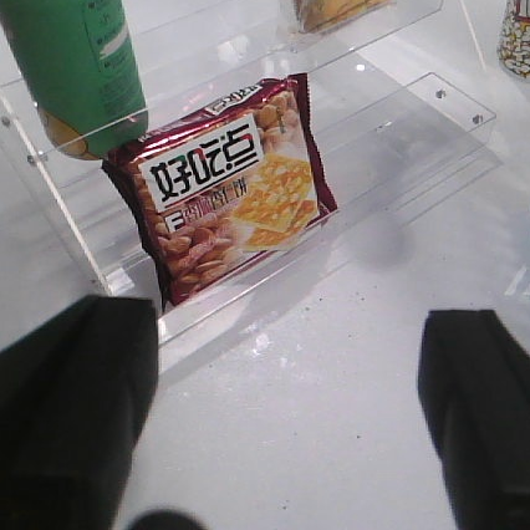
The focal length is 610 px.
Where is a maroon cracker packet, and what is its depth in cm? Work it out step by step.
Location: (224, 188)
Edge pixels: (138, 229), (314, 145)
Apparent span = √((314 - 138)² + (229 - 145)²) = 195 px
Real span ≈ 13.5 cm
Depth = focal length × real span / apparent span = 610 × 13.5 / 195 = 42.2 cm
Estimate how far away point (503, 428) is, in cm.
8.0
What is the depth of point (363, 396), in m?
0.39
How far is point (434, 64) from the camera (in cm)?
62.4
